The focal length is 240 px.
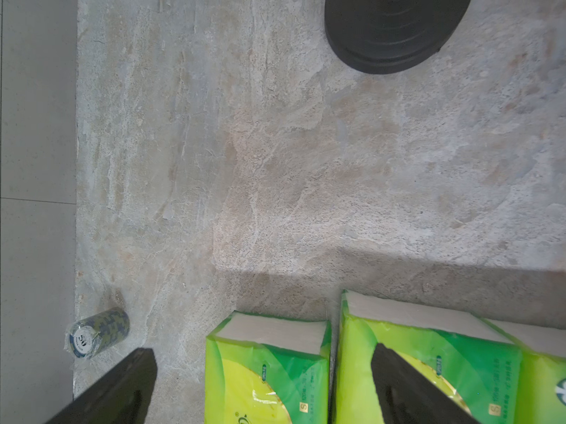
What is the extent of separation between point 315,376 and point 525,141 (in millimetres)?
226

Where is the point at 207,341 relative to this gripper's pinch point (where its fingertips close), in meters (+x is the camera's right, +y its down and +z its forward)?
(-0.051, 0.040, 0.083)

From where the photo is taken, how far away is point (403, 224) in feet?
0.693

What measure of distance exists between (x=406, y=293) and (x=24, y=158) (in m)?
0.467

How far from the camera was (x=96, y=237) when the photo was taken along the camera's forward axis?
0.278m

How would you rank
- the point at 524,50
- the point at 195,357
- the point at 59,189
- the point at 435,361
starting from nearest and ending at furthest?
1. the point at 435,361
2. the point at 524,50
3. the point at 195,357
4. the point at 59,189

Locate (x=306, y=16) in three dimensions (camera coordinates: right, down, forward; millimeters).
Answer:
(21, -173, 235)

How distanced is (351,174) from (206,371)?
0.195 m

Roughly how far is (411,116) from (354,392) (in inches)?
8.03

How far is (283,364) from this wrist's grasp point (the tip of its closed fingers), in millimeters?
82

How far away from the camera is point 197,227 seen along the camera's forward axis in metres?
0.251

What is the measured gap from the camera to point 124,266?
0.268 meters

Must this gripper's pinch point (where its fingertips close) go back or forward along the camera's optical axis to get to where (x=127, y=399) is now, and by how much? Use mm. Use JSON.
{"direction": "back", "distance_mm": 24}

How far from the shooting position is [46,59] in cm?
31.0

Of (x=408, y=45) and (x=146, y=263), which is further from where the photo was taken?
(x=146, y=263)

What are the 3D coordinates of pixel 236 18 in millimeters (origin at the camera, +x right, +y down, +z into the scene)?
(-49, -187, 250)

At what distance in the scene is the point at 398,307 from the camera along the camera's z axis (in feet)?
0.613

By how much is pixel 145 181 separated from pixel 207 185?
81mm

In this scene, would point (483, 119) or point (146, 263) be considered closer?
point (483, 119)

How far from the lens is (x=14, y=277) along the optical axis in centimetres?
27.0

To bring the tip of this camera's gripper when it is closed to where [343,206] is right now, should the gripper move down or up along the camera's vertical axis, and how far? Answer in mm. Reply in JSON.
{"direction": "up", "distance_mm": 59}

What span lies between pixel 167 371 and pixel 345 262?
0.227m

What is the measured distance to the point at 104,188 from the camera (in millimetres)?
278

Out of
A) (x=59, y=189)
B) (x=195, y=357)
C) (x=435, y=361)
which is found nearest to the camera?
(x=435, y=361)

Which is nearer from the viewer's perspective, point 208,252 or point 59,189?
point 208,252

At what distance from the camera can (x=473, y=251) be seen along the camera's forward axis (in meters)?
0.201

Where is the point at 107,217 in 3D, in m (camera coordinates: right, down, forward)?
(-0.217, 0.006, 0.276)
